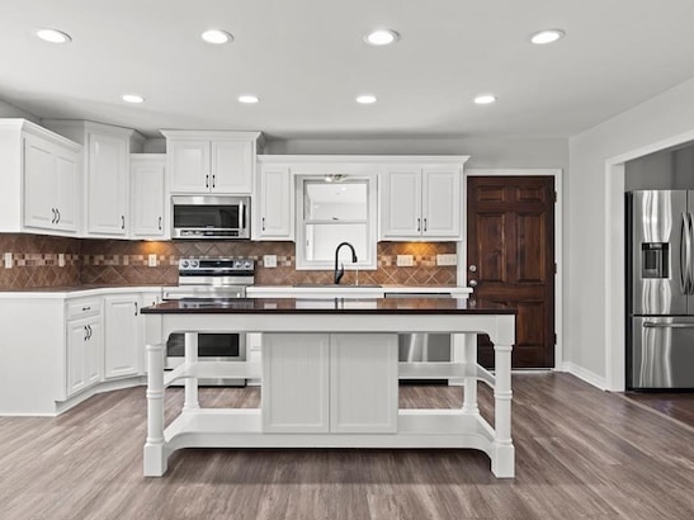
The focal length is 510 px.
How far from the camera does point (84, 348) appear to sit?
4155 mm

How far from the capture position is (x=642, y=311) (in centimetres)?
451

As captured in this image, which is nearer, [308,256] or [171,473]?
[171,473]

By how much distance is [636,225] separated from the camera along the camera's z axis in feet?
14.8

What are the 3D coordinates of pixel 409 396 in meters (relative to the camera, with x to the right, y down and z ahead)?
(0.55, 1.21, 4.48)

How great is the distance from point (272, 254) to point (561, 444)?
3307 millimetres

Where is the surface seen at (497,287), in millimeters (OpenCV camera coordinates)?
(1619, 293, 5462)

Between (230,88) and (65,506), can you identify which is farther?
(230,88)

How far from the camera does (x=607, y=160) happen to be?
4716 mm

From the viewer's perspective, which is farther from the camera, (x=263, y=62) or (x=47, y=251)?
(x=47, y=251)

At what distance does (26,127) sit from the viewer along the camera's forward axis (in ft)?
12.5

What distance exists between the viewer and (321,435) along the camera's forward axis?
2.96 metres

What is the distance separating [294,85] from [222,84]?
1.73 feet

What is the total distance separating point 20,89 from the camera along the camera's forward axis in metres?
3.82

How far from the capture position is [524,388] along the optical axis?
473 centimetres

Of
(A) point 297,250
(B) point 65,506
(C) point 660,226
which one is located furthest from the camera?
(A) point 297,250

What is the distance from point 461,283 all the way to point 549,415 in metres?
1.80

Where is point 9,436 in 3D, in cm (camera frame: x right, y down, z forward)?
(-227, 119, 335)

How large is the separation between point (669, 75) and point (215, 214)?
3.91m

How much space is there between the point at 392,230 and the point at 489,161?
1.34 meters

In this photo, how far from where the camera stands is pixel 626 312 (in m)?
4.61

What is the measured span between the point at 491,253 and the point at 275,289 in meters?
2.35

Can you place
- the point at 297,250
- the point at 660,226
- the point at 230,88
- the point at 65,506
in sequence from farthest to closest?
the point at 297,250 → the point at 660,226 → the point at 230,88 → the point at 65,506
